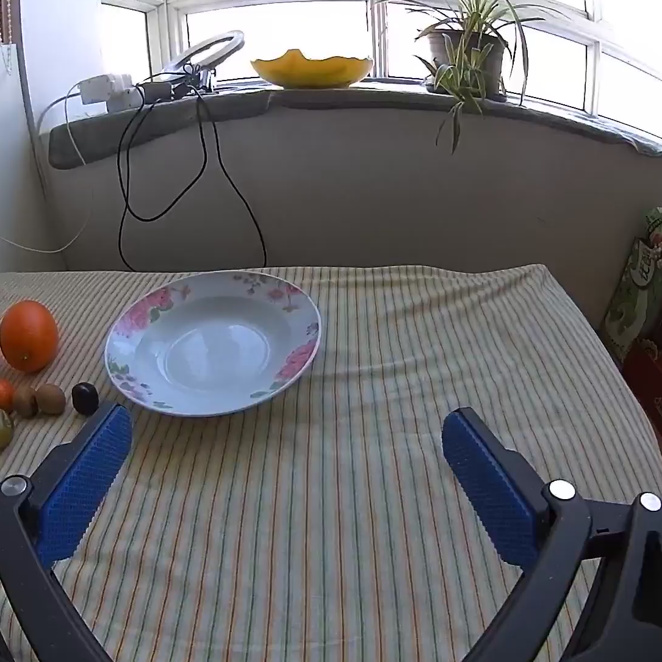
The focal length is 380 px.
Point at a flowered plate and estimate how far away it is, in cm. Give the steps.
Position in the image: (219, 341)
Endpoints: (107, 370), (319, 317)
Size in the image = sqrt((319 - 107)^2 + (370 - 317)^2) = 219 px
Physical size ≈ 17.1 cm
Distance from the camera = focal length * physical size / size in the image = 380 * 17.1 / 219 = 29.7 cm
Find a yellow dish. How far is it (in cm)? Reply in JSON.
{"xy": [290, 71], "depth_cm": 46.2}
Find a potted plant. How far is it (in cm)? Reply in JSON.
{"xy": [466, 41], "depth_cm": 36.3}
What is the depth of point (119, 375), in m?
0.255
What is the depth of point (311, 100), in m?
0.479
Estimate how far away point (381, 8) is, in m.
0.924
